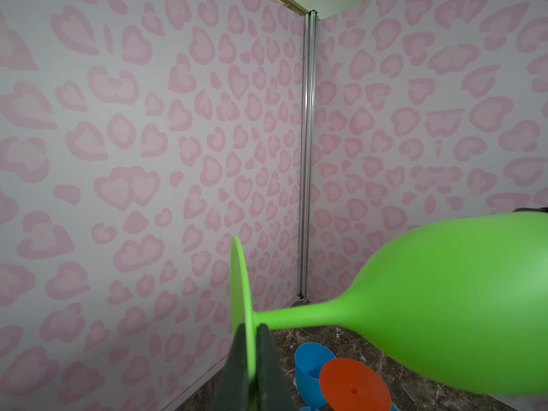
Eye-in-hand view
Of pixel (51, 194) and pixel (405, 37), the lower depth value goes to pixel (51, 194).
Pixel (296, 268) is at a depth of nine hundred fifty millimetres.
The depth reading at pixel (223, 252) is six hundred thirty-two millimetres.
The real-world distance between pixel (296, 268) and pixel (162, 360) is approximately five hundred sixty-seven millimetres.
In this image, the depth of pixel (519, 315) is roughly ninety-nine millimetres.
